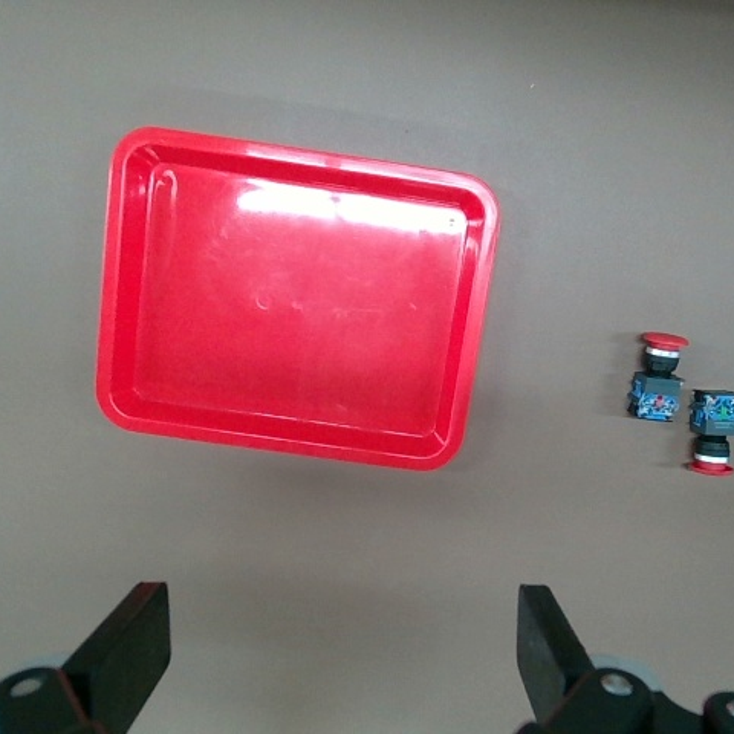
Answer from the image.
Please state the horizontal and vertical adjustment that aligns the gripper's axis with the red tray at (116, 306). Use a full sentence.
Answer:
The in-plane displacement between the gripper axis and the red tray amounts to 22.3 cm left and 9.0 cm up.
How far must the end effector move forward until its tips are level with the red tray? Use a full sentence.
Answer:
The approach depth from the fingertips to the red tray is about 36.2 cm.
